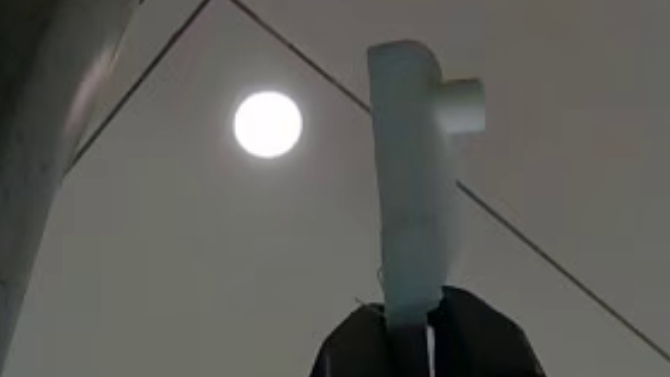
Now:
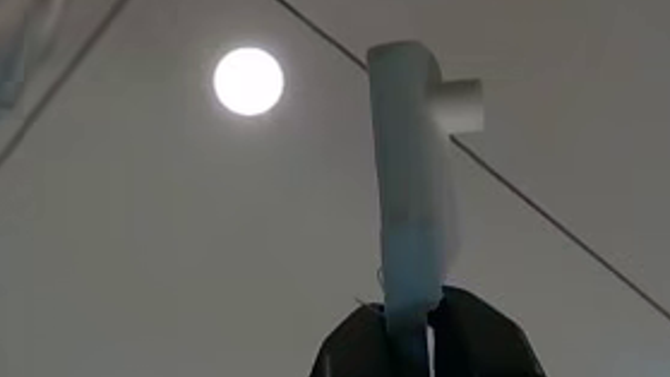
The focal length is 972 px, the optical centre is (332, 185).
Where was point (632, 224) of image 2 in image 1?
[653, 279]
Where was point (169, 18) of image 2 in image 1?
[199, 74]
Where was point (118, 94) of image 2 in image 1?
[148, 148]
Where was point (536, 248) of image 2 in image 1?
[557, 302]
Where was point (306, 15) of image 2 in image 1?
[332, 72]
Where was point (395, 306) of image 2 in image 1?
on the gripper
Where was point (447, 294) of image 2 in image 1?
on the gripper
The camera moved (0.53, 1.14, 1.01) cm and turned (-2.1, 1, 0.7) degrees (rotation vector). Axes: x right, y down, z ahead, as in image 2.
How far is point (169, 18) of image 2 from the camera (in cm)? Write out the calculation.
Match in image 1: (199, 74)
Lens distortion: small
Corrected for the turn = (199, 74) rotated by (2.1, -1, -0.7) degrees = (179, 39)
Shift in y = 39 − 18 = 21 px
Pixels from centre = 39 − 185 = -146 px
Depth = (focal length × move down − pixels from centre × move ahead) ÷ shift = (972 × 1.14 − (-146) × 1.01) ÷ 21 = (1108.08 − (-147.46)) ÷ 21 = 1255.54 ÷ 21 = 59.8 cm
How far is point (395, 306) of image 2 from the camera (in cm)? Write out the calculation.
Match in image 1: it moves with the camera, so can't triangulate
Depth ≈ 9.6 cm
